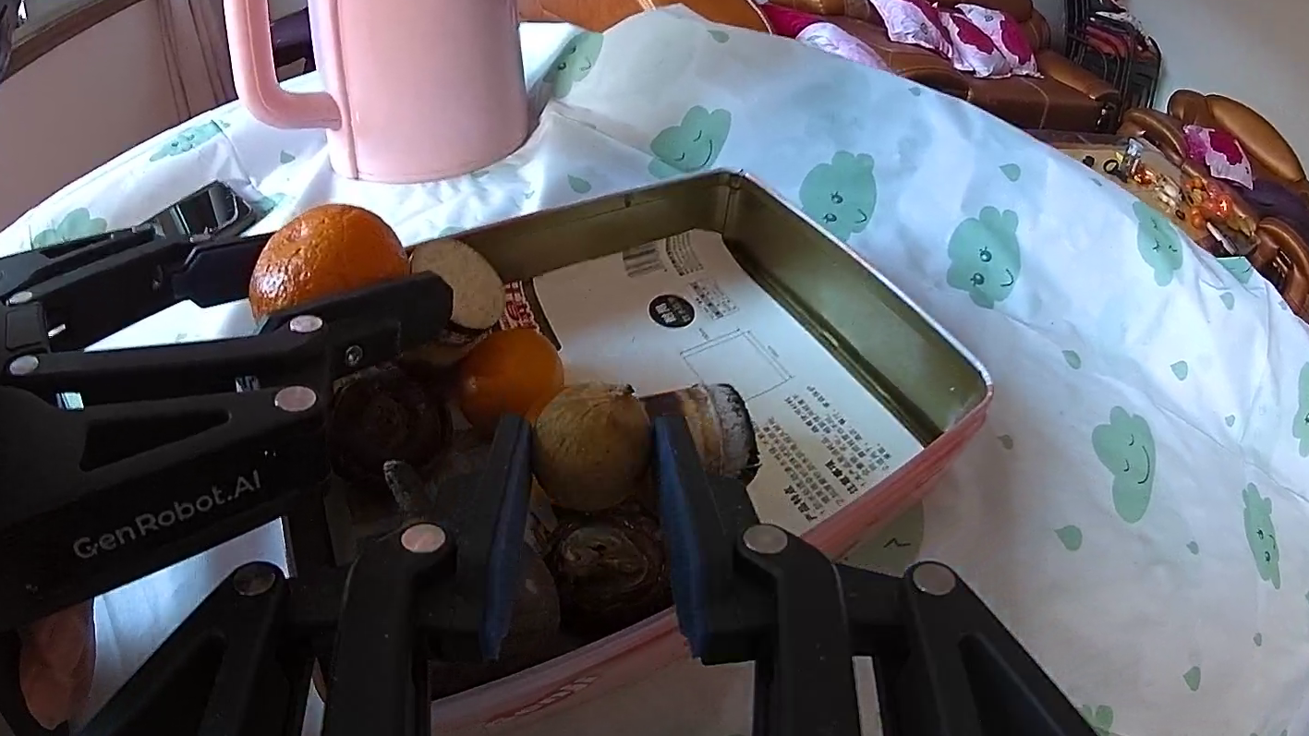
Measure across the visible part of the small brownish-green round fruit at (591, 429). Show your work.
Physical size ≈ 2.7 cm
Edges: (591, 383), (591, 512)
Size in the image = 512 − 383 = 129 px
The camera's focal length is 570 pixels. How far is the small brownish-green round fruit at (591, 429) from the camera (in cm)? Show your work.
Depth = focal length × physical size ÷ size in the image = 570 × 2.7 ÷ 129 = 11.9 cm
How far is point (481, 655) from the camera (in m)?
0.063
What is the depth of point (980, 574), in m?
0.134
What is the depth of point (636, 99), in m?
0.358
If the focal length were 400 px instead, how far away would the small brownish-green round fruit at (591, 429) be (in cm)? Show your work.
Depth = focal length × physical size ÷ size in the image = 400 × 2.7 ÷ 129 = 8.4 cm
